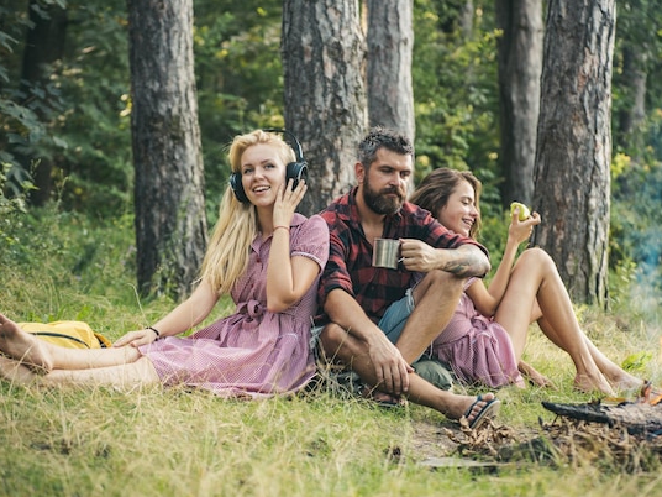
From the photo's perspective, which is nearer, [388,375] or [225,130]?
[388,375]

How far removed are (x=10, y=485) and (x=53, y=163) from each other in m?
14.7

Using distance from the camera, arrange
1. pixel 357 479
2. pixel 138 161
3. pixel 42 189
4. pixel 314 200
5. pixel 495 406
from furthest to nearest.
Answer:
pixel 42 189
pixel 138 161
pixel 314 200
pixel 495 406
pixel 357 479

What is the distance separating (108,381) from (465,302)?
7.08ft

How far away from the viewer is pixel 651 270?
1222 centimetres

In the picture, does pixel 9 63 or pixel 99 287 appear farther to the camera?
pixel 9 63

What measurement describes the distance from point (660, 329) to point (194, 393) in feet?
15.0

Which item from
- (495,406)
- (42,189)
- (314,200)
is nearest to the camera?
(495,406)

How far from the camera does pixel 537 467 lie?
3.40m

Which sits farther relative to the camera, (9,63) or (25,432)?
(9,63)

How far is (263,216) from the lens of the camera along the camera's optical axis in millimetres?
5010

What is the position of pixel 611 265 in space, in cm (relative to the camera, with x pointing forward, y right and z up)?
(1170, 377, -22)

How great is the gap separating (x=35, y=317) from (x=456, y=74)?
1002 cm

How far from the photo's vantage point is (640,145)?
15020 millimetres

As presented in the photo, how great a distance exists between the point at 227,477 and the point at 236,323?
1.79 meters

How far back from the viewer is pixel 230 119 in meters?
16.1

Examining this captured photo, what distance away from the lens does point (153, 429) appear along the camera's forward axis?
3.72m

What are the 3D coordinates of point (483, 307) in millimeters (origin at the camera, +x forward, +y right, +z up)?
(5340, 929, -357)

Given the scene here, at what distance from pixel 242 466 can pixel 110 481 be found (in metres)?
0.51

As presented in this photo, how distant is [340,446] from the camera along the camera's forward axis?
376cm

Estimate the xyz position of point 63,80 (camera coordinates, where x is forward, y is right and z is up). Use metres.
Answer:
(14.10, -4.25, 2.66)

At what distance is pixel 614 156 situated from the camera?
46.7 ft

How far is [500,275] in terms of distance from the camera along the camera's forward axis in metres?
5.33
